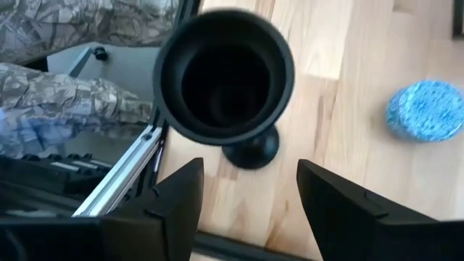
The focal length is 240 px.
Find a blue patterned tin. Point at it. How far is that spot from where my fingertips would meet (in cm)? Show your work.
Where the fingertips would meet: at (254, 170), depth ≈ 10.9 cm
Blue patterned tin: at (424, 115), depth ≈ 22.4 cm
Ahead = object depth - fingertip depth = 22.4 - 10.9 = 11.5 cm
Right of the fingertips ≈ 17.6 cm
Down from the fingertips ≈ -3.3 cm
Straight-line distance = √(ahead² + right² + down²) = √(11.5² + 17.6² + (-3.3)²) = 21.3 cm
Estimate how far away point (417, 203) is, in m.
0.25
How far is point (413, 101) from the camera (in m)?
0.23
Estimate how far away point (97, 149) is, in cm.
106.6
